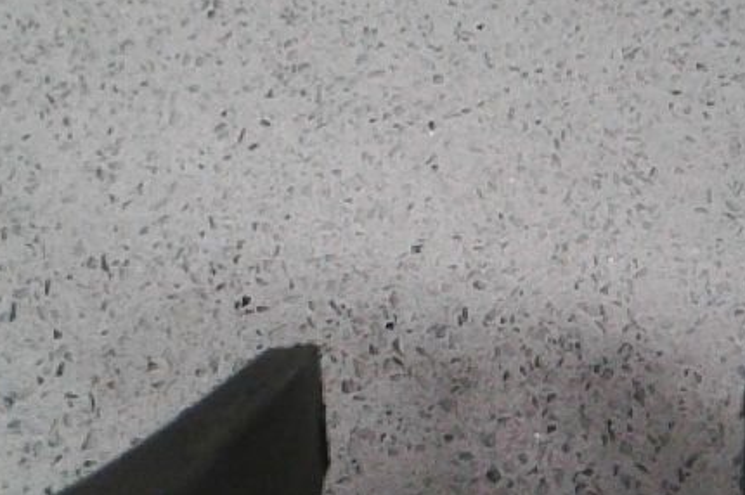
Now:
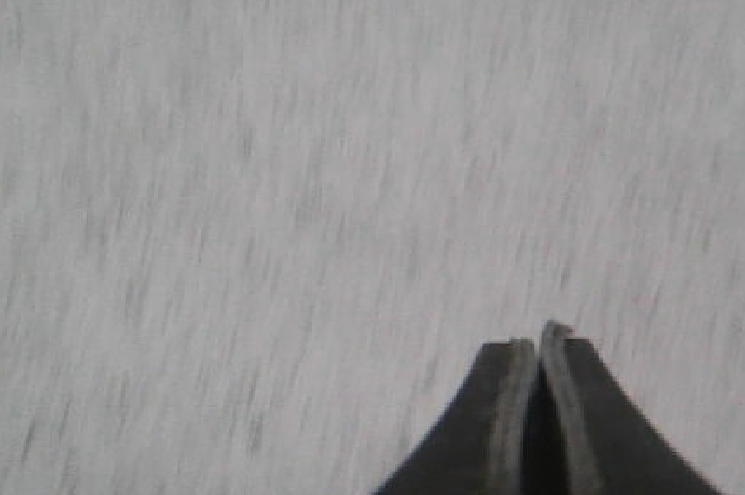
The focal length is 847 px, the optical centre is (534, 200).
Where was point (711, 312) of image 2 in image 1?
[711, 182]
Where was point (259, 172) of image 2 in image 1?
[233, 21]
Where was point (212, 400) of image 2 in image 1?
[199, 271]
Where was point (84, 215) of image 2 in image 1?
[50, 69]
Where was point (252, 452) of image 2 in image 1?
[242, 324]
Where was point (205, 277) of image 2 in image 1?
[183, 140]
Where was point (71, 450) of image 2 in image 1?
[62, 321]
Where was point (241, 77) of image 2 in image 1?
out of view
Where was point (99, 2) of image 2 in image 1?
out of view
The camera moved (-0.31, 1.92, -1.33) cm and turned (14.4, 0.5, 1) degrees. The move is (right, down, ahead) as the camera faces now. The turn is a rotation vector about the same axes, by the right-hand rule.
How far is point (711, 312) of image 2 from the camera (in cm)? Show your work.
Same point in image 1: (711, 182)
Lens distortion: small
Without the rotation = (711, 182) rotated by (-14.4, -0.5, -1) degrees = (709, 395)
Parallax in y = 395 - 312 = 83 px
Pixels from centre = 395 - 200 = 195 px
Depth = (focal length * move down - pixels from centre * move ahead) / parallax = (847 * 1.92 - 195 * (-1.33)) / 83 = (1626.24 - (-259.35)) / 83 = 1885.59 / 83 = 22.7 cm
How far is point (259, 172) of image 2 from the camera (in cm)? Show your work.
Same point in image 1: (233, 21)
Lens distortion: small
Without the rotation = (233, 21) rotated by (-14.4, -0.5, -1) degrees = (230, 241)
Parallax in y = 241 - 172 = 69 px
Pixels from centre = 241 - 200 = 41 px
Depth = (focal length * move down - pixels from centre * move ahead) / parallax = (847 * 1.92 - 41 * (-1.33)) / 69 = (1626.24 - (-54.53)) / 69 = 1680.77 / 69 = 24.4 cm
